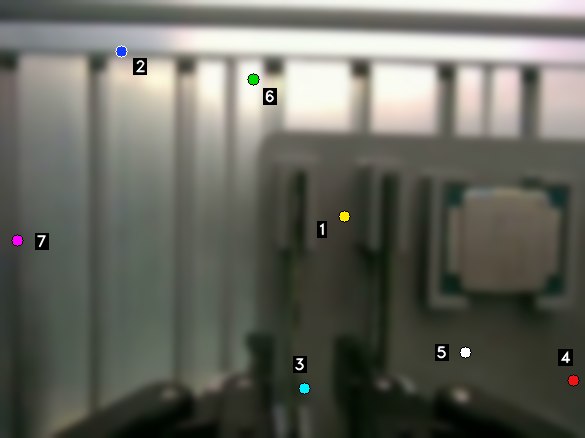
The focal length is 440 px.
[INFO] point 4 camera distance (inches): 8
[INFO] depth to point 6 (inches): 8
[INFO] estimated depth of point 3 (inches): 8
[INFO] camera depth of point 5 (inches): 8
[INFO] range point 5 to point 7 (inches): 8
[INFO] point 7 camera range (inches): 8
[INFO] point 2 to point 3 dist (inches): 7
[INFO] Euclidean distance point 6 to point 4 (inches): 8
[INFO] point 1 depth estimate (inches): 8
